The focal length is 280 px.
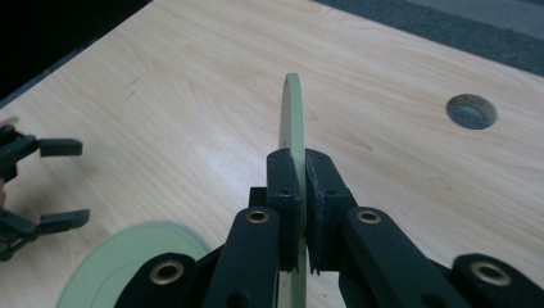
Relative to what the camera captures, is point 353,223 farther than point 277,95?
No

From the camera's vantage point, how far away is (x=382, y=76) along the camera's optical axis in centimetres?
35.0

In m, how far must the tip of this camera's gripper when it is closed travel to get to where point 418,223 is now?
0.202

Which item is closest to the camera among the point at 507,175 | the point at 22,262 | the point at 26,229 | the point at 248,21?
the point at 26,229

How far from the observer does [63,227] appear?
26.2 cm

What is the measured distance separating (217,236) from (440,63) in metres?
0.337

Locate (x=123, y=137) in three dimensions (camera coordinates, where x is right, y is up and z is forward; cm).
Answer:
(-19.4, 2.1, 36.5)

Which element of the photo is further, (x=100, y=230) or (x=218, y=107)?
(x=218, y=107)

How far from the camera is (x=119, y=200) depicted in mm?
319

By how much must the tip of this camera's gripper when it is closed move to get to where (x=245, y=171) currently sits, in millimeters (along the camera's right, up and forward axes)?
(-38, -13, 200)

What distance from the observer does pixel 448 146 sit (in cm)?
29.0

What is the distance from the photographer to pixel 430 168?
0.925 ft

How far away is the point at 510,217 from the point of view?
0.812 ft

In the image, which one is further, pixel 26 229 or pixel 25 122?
pixel 25 122

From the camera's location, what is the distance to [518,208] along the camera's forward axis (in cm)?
25.0

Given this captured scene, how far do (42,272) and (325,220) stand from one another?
0.350 m

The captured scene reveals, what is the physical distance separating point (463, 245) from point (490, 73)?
216 millimetres

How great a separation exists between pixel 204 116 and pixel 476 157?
0.310 meters

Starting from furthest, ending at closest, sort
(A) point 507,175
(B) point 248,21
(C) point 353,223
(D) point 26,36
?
(D) point 26,36
(B) point 248,21
(A) point 507,175
(C) point 353,223

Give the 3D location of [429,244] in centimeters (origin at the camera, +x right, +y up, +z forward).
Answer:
(14.0, -8.0, 24.6)

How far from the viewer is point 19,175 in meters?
0.361

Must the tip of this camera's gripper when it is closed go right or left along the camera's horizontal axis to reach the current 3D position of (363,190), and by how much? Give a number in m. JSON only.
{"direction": "right", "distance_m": 0.084}

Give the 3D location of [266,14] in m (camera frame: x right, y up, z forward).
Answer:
(-0.009, 0.224, 0.448)

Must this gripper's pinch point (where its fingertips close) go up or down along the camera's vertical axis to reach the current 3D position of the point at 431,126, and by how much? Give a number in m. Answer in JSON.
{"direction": "up", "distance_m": 0.037}

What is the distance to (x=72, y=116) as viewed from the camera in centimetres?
40.0

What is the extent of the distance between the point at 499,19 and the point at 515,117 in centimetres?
120.8

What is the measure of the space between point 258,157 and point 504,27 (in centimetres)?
135.8
